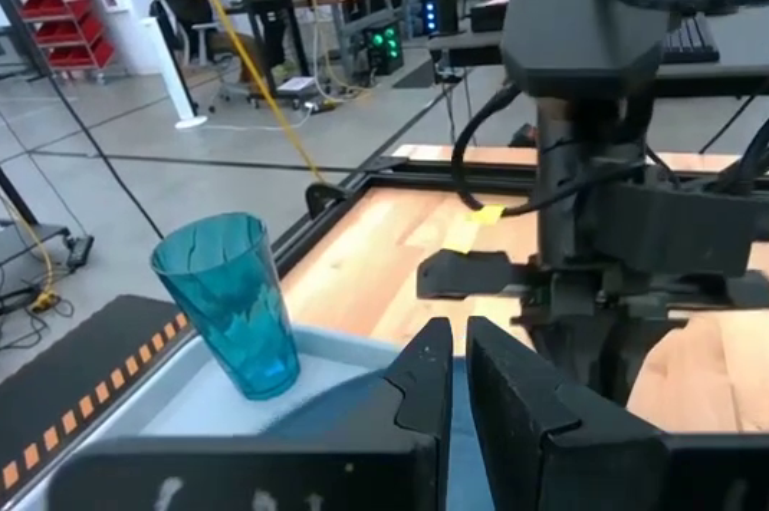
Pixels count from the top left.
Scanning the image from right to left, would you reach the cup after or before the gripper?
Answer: after
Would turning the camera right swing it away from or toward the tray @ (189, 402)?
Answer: away from
